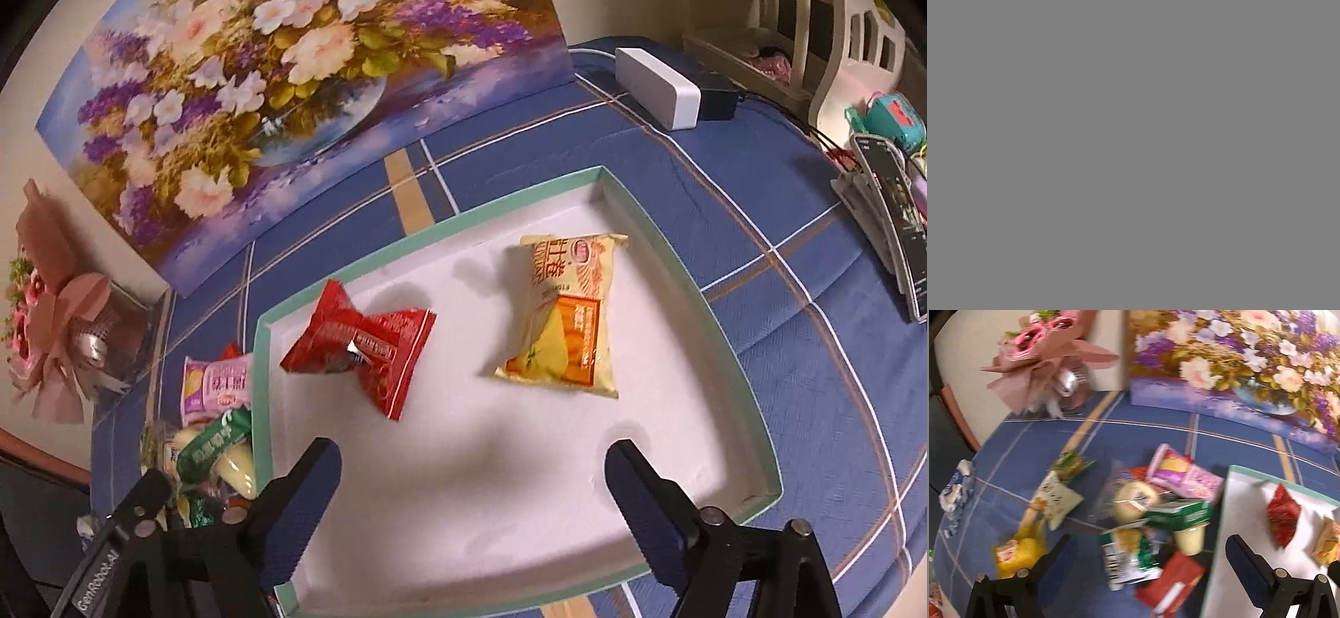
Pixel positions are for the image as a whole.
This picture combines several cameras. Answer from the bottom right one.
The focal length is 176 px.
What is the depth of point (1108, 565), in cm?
18.2
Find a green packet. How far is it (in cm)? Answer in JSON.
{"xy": [1180, 515], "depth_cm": 16.7}
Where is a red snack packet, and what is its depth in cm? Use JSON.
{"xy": [1281, 515], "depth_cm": 17.8}
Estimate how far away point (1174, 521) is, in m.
0.167
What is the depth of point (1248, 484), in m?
0.253
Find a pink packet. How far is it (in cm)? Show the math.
Location: (1185, 475)
Edge pixels: (1151, 459), (1217, 494)
Span in the image = sqrt((1217 - 1151)^2 + (494 - 459)^2) = 75 px
Actual span: about 10.2 cm
Depth = focal length * actual span / span in the image = 176 * 10.2 / 75 = 23.9 cm
